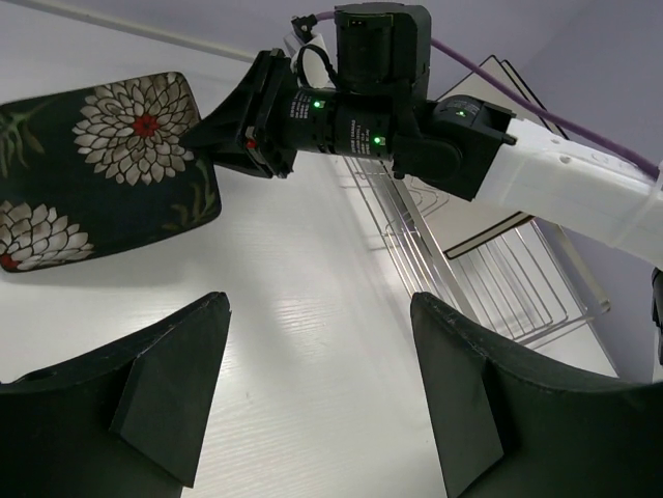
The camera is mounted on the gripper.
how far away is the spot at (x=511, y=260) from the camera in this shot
731 millimeters

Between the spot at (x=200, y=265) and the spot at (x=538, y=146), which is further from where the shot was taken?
the spot at (x=200, y=265)

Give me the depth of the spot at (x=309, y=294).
475 millimeters

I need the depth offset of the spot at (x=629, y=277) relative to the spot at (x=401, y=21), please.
471 millimeters

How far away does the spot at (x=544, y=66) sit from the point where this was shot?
856 millimeters

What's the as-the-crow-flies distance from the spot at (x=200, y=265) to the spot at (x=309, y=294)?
127 millimeters

